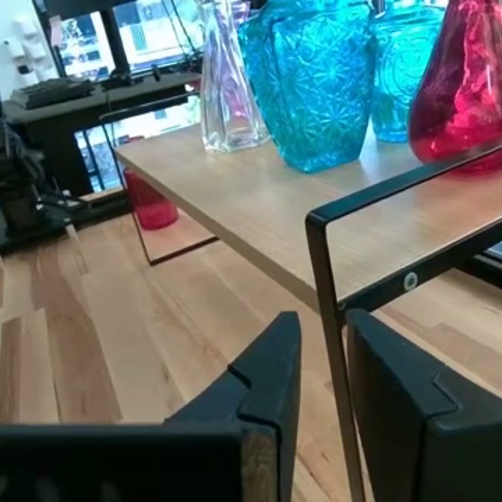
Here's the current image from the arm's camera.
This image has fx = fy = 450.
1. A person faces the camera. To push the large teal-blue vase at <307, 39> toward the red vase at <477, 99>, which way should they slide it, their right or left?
left
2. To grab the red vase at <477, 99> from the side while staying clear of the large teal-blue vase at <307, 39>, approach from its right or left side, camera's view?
right
